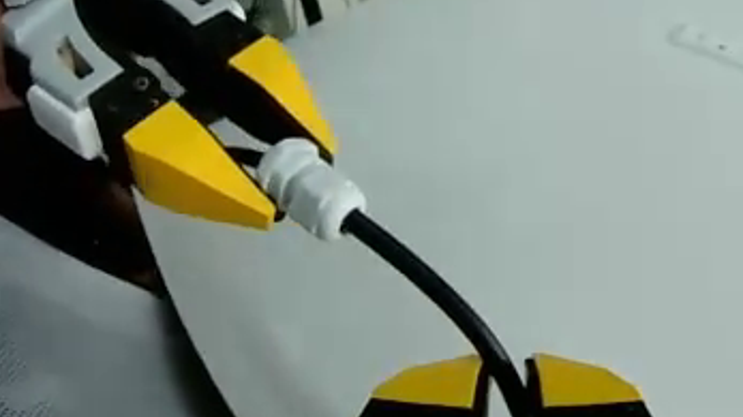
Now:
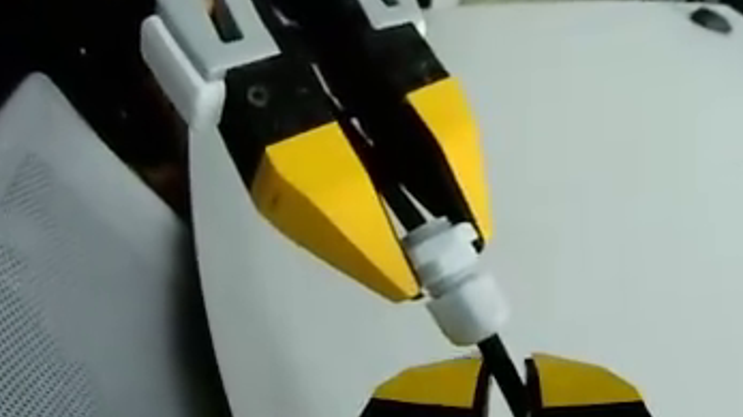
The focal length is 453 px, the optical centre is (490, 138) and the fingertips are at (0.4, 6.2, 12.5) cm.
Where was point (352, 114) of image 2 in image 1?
[192, 93]
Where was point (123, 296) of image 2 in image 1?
[131, 378]
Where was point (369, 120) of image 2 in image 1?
[207, 93]
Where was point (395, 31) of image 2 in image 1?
[212, 20]
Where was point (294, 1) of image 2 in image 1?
[134, 34]
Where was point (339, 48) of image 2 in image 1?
[173, 50]
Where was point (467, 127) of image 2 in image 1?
[287, 64]
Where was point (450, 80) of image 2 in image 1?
[266, 37]
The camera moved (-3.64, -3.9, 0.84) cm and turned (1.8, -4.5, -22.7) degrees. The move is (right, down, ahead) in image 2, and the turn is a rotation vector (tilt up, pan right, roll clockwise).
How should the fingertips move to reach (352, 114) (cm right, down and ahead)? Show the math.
Same point in image 1: (192, 93)
Lens distortion: too large to triangulate
Estimated depth ≈ 13.3 cm
Right of the camera = (x − centre x) × depth / focal length = (352 − 490) × 13.3 / 453 = -4.1 cm
Down from the camera = (y − centre y) × depth / focal length = (114 − 138) × 13.3 / 453 = -0.7 cm
Offset = (right, down, depth) − fingertips = (-4.1, -0.7, 13.3) − (0.4, 6.2, 12.5) = (-4.5, -6.9, 0.8) cm
Between the fingers? no
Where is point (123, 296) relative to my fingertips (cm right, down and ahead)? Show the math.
Same point in image 1: (131, 378)
Lens distortion: too large to triangulate
Estimated depth ≈ 21.0 cm
Right of the camera ≈ -24.1 cm
Down from the camera ≈ 10.4 cm
Offset = (right, down, depth) − fingertips = (-24.1, 10.4, 21.0) − (0.4, 6.2, 12.5) = (-24.5, 4.2, 8.5) cm
Between the fingers? no
